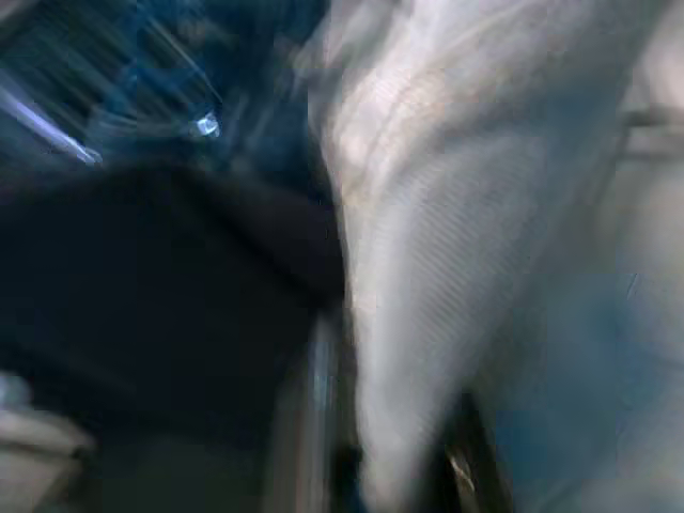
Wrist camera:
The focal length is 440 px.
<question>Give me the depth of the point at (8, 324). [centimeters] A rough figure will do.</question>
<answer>I'd say 15 cm.</answer>
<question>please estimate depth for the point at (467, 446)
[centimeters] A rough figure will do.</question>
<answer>7 cm or so.</answer>
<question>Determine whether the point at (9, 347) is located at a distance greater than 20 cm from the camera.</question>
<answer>no</answer>
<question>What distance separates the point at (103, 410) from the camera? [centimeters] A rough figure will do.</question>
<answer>Roughly 18 cm.</answer>
